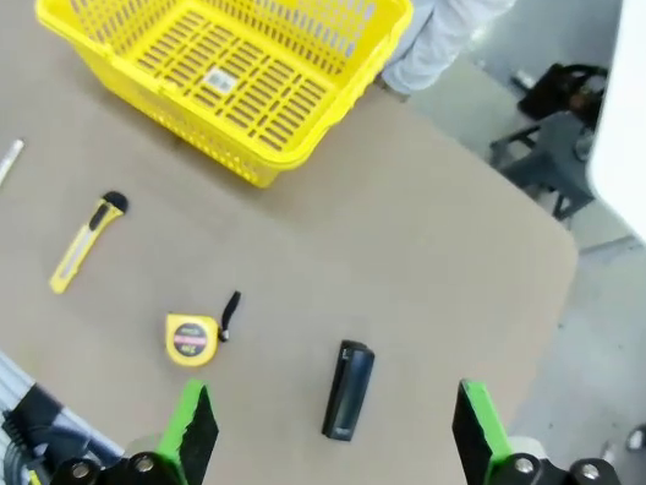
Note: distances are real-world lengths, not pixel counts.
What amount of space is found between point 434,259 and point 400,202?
88 millimetres

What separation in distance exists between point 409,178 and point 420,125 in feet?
0.283

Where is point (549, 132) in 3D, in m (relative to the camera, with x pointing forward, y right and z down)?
(1.321, 0.755, -0.370)

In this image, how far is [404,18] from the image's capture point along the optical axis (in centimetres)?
42.1

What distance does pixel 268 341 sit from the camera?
518 millimetres

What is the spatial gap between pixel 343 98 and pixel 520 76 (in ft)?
5.996

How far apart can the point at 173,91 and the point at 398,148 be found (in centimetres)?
34.0

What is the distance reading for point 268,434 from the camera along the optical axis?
1.623 ft

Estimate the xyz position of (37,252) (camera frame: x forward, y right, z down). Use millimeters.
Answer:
(483, -362, 11)

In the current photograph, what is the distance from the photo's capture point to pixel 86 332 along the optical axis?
478 mm

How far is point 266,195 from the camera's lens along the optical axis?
1.817 feet

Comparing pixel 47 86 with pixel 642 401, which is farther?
pixel 642 401

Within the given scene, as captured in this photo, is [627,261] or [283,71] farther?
[627,261]

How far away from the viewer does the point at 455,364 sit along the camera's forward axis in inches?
21.91

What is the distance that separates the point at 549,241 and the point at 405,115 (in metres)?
0.294

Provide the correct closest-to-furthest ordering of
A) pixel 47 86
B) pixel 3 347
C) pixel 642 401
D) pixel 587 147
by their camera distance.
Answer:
pixel 3 347 < pixel 47 86 < pixel 587 147 < pixel 642 401

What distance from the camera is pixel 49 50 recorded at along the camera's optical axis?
1.763 ft

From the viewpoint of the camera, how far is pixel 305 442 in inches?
19.70

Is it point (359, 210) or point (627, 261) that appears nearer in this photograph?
point (359, 210)

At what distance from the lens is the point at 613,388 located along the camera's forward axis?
162.3 centimetres

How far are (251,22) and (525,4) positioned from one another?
6.935 feet

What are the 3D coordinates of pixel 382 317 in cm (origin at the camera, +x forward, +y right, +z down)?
(55.0, 7.5, 9.5)

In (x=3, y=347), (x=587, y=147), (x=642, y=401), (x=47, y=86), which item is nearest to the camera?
(x=3, y=347)
